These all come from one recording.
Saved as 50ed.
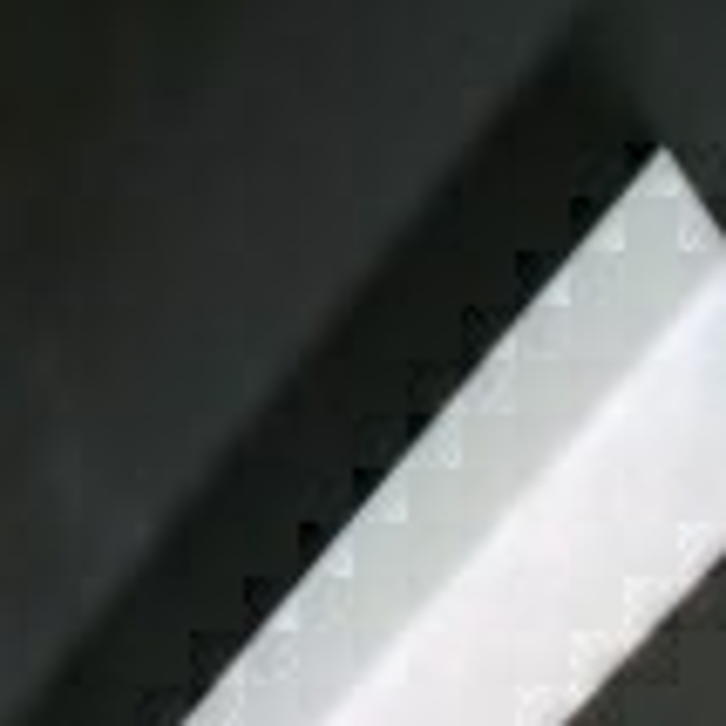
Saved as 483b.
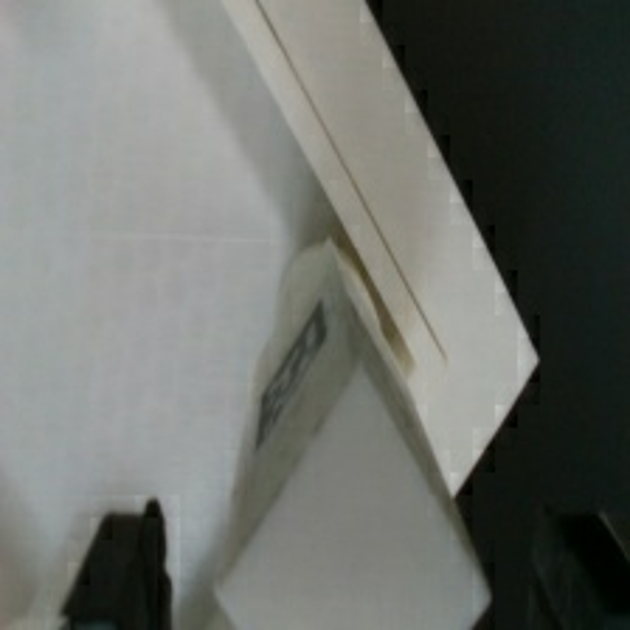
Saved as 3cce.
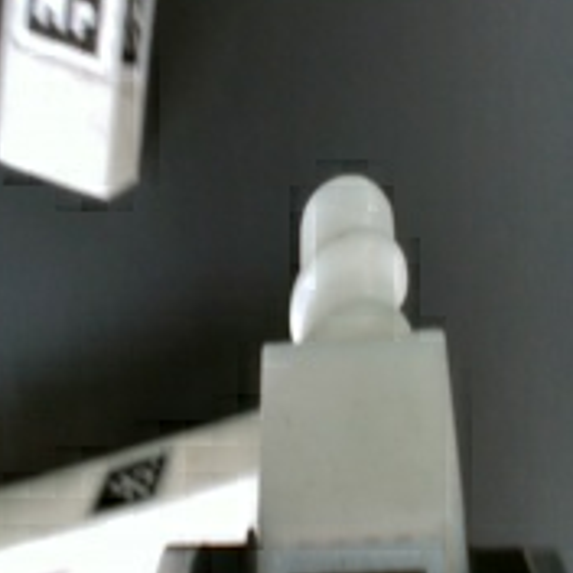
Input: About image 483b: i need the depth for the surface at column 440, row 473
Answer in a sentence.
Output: The photo places the surface at column 440, row 473 at a depth of 8.2 centimeters.
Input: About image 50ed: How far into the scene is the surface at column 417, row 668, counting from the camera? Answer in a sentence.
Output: The surface at column 417, row 668 is at a depth of 15.5 centimeters.
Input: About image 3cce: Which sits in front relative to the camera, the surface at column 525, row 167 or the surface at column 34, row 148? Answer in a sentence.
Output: Looking at the surface at column 525, row 167 and the surface at column 34, row 148, the camera sits closer to the surface at column 34, row 148.
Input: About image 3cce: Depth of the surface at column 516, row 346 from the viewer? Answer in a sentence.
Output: The surface at column 516, row 346 has a depth from the camera of 18.3 centimeters.
